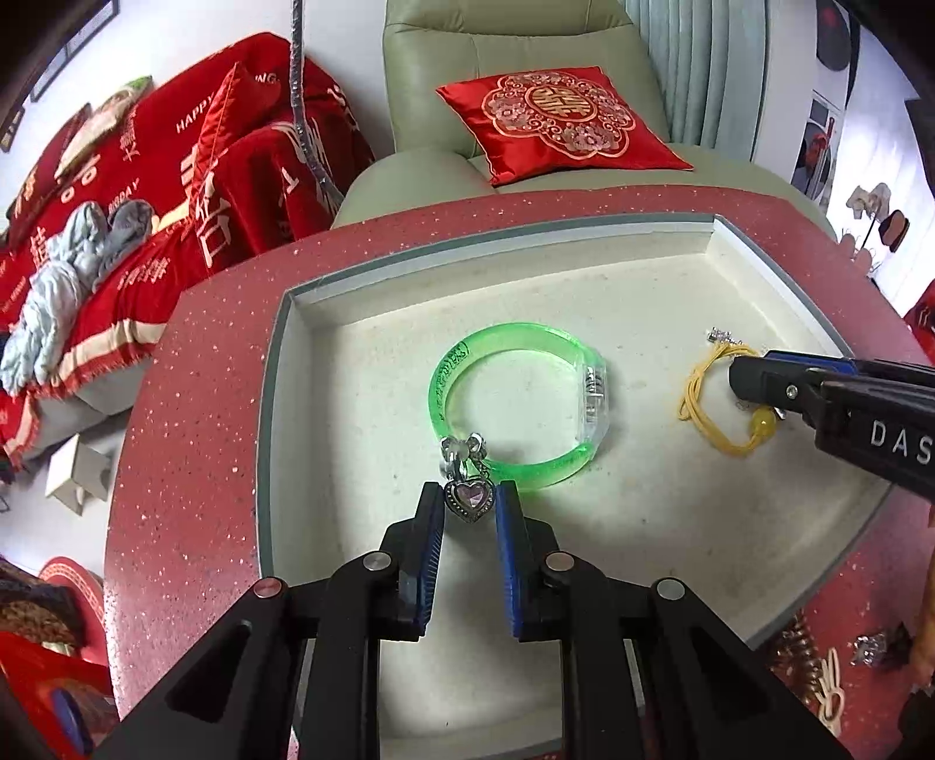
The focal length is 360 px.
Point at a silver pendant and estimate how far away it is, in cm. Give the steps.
Pixel: (468, 494)
Endpoints: (464, 440), (471, 522)
Apparent size = √((471 - 464)² + (522 - 440)²) = 82 px
Physical size ≈ 3.0 cm
Depth = focal length × physical size / apparent size = 360 × 3.0 / 82 = 13.2 cm
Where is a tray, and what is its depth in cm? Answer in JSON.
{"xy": [751, 531], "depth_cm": 10.9}
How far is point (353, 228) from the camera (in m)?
0.270
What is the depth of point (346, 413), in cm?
16.2
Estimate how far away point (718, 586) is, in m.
0.100
